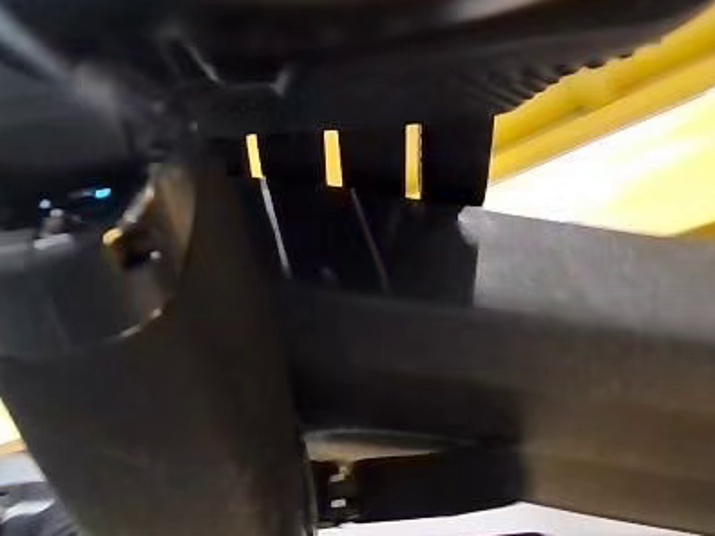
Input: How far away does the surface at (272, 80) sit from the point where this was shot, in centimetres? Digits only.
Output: 6.0
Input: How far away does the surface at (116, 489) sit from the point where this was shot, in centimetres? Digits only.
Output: 7.0
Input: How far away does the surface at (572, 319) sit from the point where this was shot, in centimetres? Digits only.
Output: 9.4
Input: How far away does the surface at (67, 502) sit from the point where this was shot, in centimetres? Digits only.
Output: 7.2
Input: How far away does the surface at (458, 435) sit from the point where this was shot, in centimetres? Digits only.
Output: 9.7
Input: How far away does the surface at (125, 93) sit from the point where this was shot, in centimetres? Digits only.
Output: 5.7
